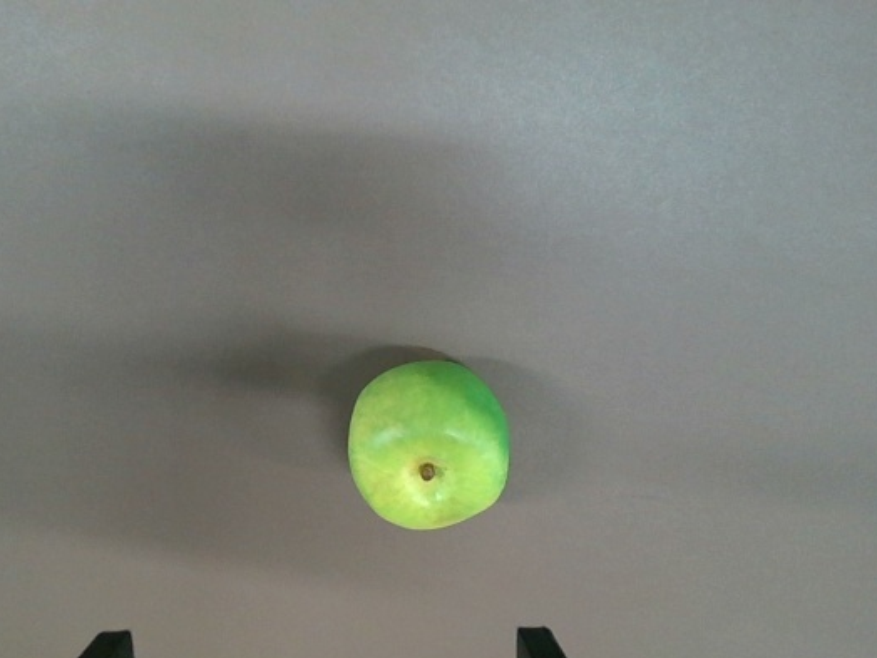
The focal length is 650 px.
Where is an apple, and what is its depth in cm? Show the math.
Location: (427, 444)
Endpoints: (428, 360), (428, 529)
Span in pixels = 529 - 360 = 169 px
Physical span: about 8.2 cm
Depth = focal length * physical span / span in pixels = 650 * 8.2 / 169 = 31.5 cm
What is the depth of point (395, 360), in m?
0.35
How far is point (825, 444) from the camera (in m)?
0.34
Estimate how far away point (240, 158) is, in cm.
32.2
